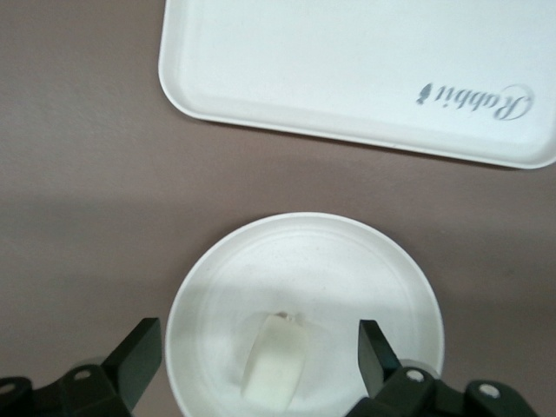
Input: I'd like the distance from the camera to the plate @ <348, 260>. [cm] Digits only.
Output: 25.8
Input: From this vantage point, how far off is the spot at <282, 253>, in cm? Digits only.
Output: 25.6
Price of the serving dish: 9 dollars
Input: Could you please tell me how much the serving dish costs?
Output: The serving dish costs 9 dollars.
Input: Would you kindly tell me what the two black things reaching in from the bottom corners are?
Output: They appear to be the fingers of the robot's gripper.
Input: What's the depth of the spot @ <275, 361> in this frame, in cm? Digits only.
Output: 24.0
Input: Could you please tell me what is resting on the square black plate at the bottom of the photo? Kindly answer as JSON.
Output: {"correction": "The plate at the bottom is round and white, not square and black.", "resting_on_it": "a pale, whitish oblong object"}
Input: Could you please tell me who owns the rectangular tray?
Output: I'm sorry, but the photo can't tell me who owns the tray.
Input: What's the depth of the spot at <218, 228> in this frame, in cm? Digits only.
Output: 25.8
